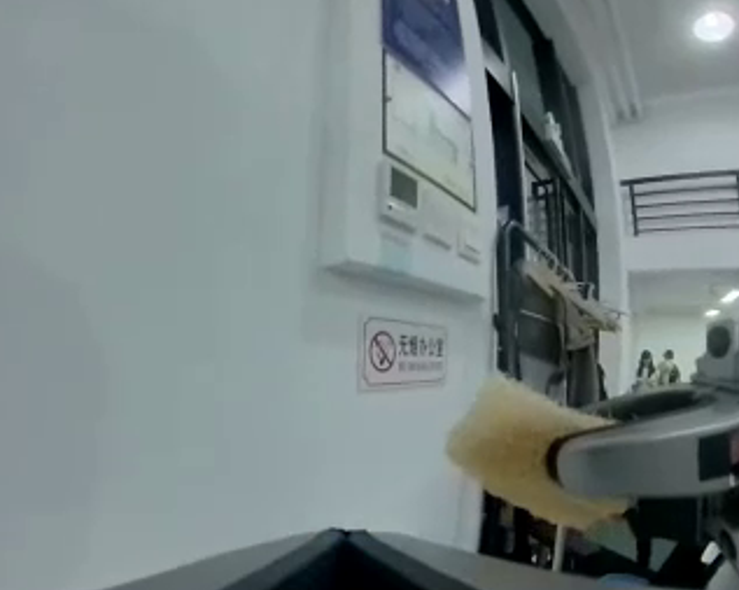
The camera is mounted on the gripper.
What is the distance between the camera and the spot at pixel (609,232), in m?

3.691

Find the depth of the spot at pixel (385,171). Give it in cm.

50.9

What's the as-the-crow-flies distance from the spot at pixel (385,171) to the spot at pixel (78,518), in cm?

55.8

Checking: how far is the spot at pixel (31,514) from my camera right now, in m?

0.183

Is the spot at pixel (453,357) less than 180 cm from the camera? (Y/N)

Y

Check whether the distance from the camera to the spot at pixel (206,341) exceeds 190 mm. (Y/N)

Y

